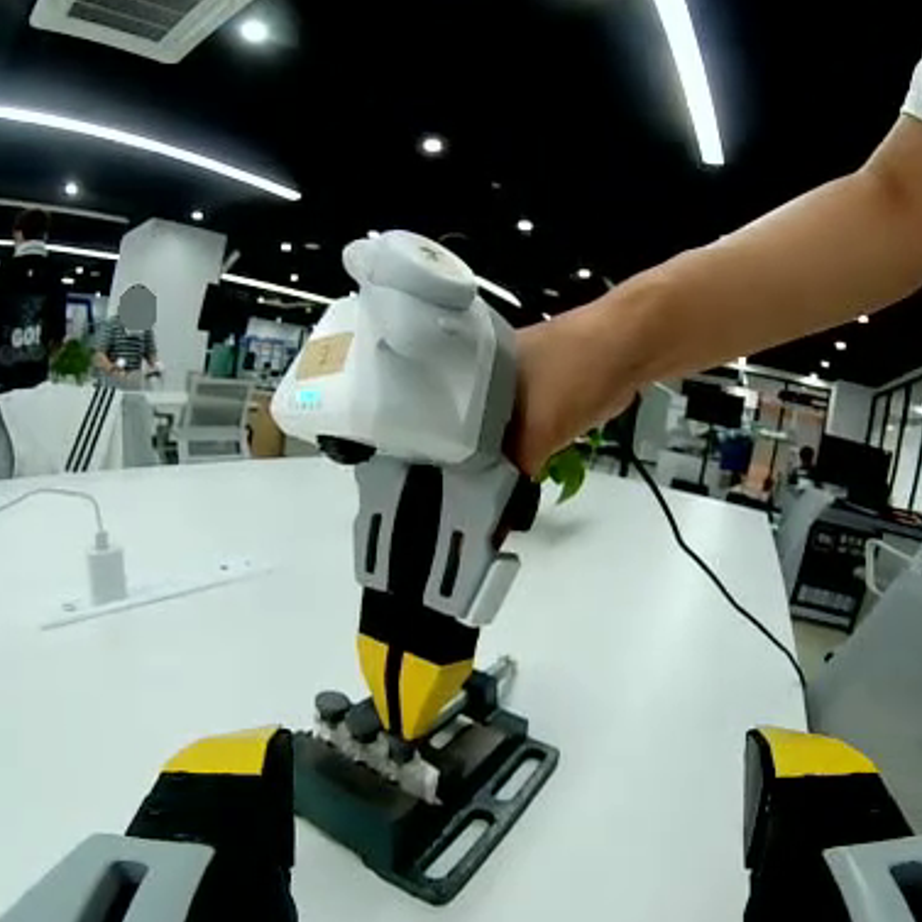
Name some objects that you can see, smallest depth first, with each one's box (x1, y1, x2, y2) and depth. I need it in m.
1. white power adapter: [88, 531, 127, 607], 0.365 m
2. green plant: [538, 428, 602, 504], 0.891 m
3. black computer monitor: [814, 435, 893, 509], 2.828 m
4. white office chair: [176, 374, 252, 465], 2.899 m
5. black computer monitor: [198, 284, 252, 345], 3.604 m
6. black computer monitor: [682, 382, 746, 428], 4.441 m

